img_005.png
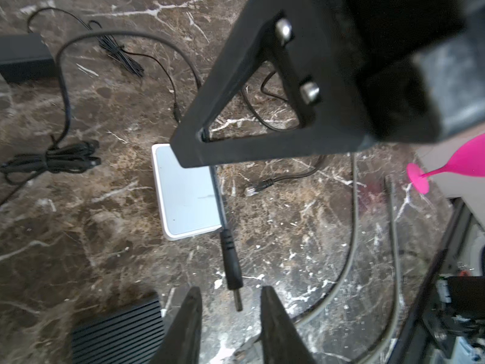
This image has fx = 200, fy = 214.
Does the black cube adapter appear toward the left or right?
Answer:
left
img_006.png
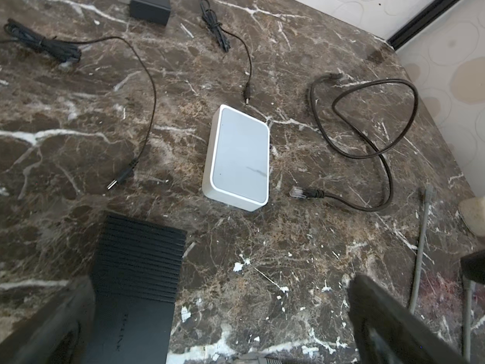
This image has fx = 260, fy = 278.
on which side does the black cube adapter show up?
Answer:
left
